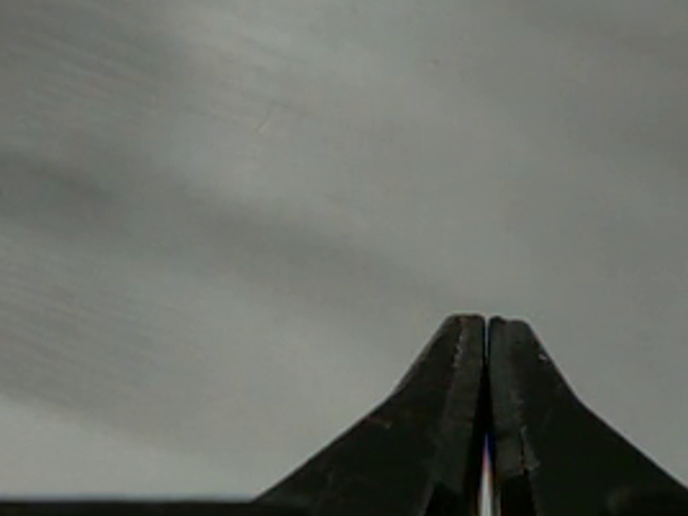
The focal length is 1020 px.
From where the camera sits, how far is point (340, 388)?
261 millimetres

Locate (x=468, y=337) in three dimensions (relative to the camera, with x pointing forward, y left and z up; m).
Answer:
(0.131, -0.016, -0.010)

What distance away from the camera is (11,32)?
223 millimetres

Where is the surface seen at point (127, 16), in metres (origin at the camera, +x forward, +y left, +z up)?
(0.220, 0.046, 0.052)

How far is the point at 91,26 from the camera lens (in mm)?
222

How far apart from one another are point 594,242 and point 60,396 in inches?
5.42

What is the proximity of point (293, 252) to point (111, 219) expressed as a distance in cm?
4.2

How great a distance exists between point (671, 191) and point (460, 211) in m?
0.050

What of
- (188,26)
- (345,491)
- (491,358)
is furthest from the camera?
(188,26)

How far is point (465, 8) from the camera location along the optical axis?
215 mm

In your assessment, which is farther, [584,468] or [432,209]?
[432,209]

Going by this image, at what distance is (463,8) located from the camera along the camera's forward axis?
0.706ft

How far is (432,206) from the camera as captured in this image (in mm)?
237

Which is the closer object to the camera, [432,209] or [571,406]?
[571,406]

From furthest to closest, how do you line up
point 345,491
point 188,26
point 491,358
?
point 188,26, point 491,358, point 345,491

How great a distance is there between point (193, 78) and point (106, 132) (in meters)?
0.024

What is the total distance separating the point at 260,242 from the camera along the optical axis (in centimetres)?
24.3

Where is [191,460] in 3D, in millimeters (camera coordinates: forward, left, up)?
(272, 38, -52)

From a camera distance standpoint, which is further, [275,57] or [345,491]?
[275,57]

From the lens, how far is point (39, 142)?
0.235m

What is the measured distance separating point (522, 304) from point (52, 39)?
0.403ft

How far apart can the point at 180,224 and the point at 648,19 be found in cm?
11.6

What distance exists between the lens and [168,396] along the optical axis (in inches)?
10.40
